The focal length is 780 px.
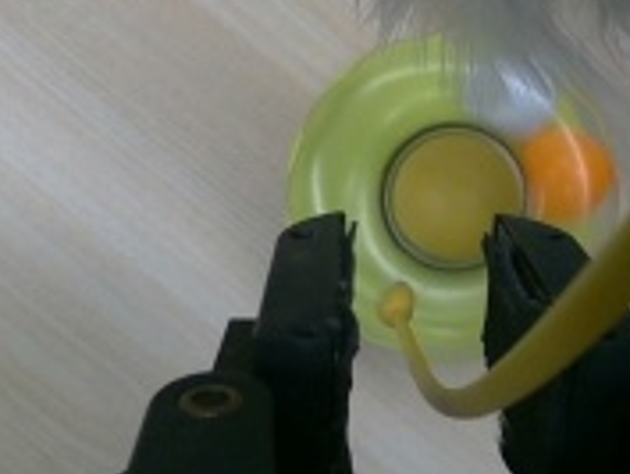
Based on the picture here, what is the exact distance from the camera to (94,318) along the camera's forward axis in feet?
0.867

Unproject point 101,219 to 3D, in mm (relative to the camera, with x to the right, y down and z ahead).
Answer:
(-70, -6, 260)

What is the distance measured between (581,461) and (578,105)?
0.186 m

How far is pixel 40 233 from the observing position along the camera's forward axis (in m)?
0.263

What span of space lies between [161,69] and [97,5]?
2.9 cm

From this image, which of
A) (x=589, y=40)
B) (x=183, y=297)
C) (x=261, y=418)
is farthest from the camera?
(x=183, y=297)

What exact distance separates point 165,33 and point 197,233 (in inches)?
2.57

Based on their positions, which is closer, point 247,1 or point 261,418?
point 261,418

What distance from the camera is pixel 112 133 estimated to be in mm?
257

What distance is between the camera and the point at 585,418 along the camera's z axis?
0.075 metres

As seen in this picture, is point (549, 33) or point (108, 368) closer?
point (549, 33)

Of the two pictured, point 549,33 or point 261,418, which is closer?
point 261,418

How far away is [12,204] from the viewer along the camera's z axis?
0.862ft

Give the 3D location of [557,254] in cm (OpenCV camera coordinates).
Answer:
(3.0, 0.2, 9.3)

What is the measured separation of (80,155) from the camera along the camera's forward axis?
0.848 ft

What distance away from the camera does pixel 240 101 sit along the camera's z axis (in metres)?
0.251

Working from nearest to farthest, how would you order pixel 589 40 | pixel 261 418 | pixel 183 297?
pixel 261 418 < pixel 589 40 < pixel 183 297

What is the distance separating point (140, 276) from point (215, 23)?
0.086 meters

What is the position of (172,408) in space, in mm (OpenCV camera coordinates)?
(-13, 16, 72)

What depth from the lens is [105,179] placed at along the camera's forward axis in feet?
0.849

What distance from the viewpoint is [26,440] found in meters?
0.271

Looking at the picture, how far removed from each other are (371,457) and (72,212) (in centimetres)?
12.9

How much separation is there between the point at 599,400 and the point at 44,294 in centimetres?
22.5
